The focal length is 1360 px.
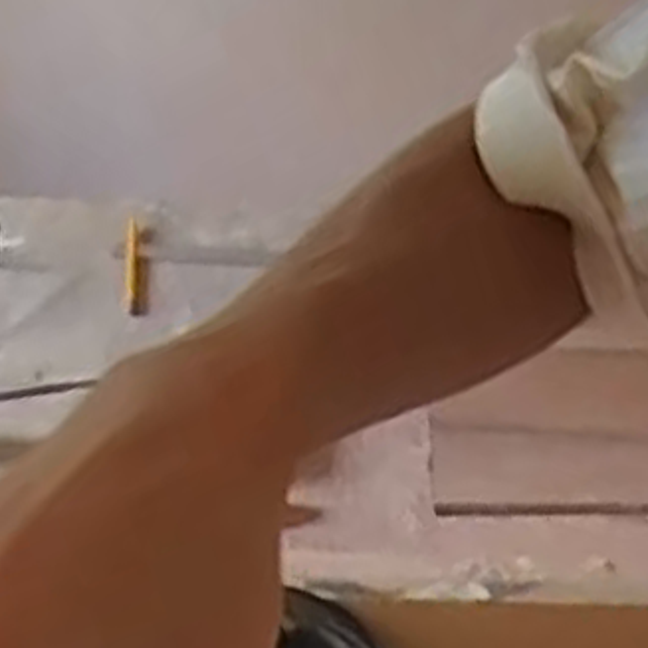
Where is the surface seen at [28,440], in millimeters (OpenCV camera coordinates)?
(-207, 82, 960)

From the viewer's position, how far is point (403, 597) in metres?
0.720

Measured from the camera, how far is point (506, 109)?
1.351 ft

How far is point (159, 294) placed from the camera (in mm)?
1086

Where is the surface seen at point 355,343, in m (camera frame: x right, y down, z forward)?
(0.008, 0.005, 0.340)

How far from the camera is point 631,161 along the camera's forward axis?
0.372 meters

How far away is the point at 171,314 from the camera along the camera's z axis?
1.074m

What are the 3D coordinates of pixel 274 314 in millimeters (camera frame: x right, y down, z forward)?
(-11, -2, 315)

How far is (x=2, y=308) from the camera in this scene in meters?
1.079

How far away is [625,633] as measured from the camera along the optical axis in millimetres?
730

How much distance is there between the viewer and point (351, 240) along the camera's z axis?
353 millimetres

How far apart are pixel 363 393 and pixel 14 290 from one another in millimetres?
785

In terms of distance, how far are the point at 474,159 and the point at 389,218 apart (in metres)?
0.047

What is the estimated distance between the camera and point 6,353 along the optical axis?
1.023 metres

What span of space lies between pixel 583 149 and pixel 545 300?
5.4cm
